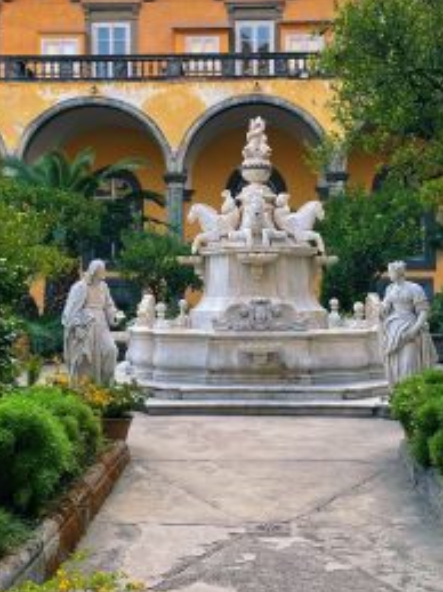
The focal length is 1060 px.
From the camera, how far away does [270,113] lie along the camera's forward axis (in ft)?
92.3

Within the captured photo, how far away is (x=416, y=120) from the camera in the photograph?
417 inches

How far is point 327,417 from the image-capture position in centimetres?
1350

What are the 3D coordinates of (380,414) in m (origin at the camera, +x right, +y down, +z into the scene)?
(2.01, 1.50, 13.58)

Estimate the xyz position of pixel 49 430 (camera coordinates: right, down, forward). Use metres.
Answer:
(-1.11, 0.86, 6.83)

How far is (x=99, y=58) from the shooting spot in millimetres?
28214

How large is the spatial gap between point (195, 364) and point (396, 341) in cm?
301

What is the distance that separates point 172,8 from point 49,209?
11942mm

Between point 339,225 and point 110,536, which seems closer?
point 110,536

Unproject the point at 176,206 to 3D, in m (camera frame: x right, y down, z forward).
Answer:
(-1.17, -2.34, 27.55)

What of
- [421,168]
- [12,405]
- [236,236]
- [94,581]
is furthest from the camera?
[236,236]

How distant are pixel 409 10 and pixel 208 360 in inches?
241

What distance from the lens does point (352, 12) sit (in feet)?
35.2

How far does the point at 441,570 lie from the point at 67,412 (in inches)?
124

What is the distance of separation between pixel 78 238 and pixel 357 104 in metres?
13.4

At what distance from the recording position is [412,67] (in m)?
10.3

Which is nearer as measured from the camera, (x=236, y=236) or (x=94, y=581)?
(x=94, y=581)

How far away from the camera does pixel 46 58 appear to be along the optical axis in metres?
27.8

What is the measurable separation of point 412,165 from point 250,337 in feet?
13.9

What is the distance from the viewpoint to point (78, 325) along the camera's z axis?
12331mm

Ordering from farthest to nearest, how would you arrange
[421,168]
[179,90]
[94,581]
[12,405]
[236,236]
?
1. [179,90]
2. [236,236]
3. [421,168]
4. [12,405]
5. [94,581]

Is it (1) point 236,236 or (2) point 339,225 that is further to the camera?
(2) point 339,225

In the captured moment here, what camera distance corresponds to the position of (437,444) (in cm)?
826
